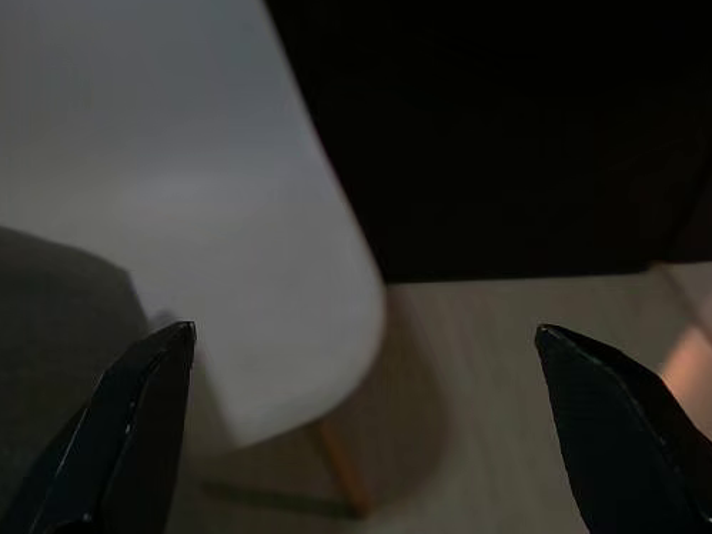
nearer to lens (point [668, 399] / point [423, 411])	Point [668, 399].
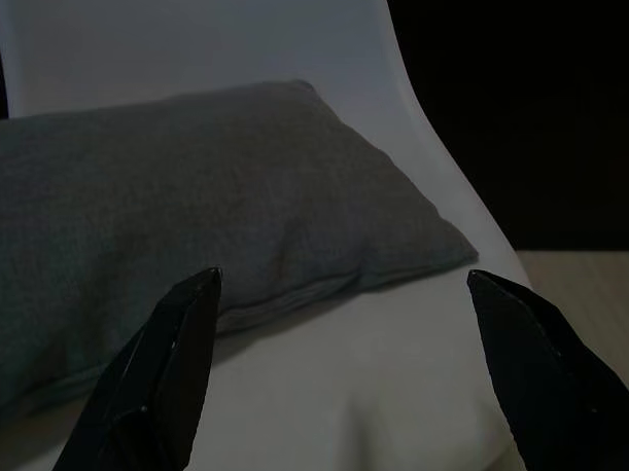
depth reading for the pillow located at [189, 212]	0.232 m.
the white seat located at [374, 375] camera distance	0.243 m.
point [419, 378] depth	0.243 m.
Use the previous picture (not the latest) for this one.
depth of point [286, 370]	0.522 m.
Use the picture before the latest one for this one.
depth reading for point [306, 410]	0.493 m.
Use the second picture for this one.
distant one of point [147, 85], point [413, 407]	Point [147, 85].
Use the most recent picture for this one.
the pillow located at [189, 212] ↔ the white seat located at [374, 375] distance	0.142 m.
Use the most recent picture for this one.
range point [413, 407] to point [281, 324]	0.089 m.
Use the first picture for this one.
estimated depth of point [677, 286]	1.115 m.
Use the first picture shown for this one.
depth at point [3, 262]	0.287 m.
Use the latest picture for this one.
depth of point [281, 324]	0.259 m.
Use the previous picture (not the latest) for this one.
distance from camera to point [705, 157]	0.962 m.
